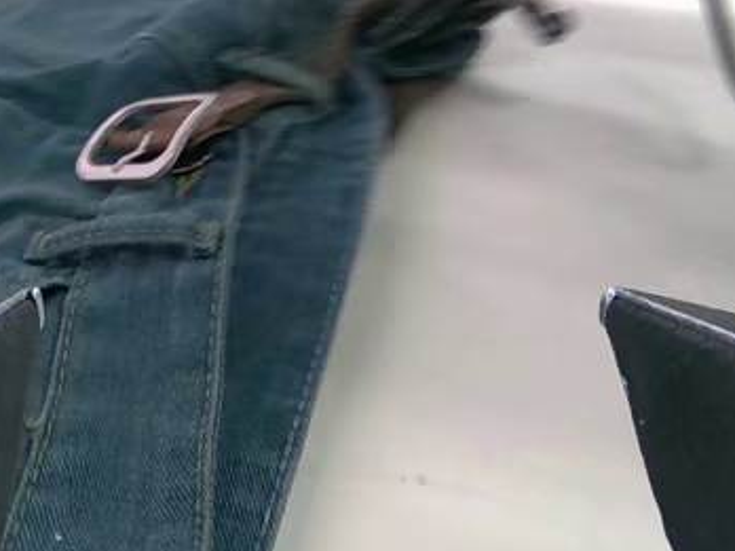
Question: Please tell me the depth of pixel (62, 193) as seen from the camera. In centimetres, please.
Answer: 26.7 cm

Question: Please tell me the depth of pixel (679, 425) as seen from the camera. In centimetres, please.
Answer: 9.2 cm

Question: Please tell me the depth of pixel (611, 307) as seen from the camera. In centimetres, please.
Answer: 10.8 cm

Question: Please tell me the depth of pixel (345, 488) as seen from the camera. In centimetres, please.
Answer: 20.0 cm

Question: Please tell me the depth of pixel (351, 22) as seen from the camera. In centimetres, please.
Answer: 34.6 cm

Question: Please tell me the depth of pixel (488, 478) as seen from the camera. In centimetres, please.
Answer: 20.5 cm

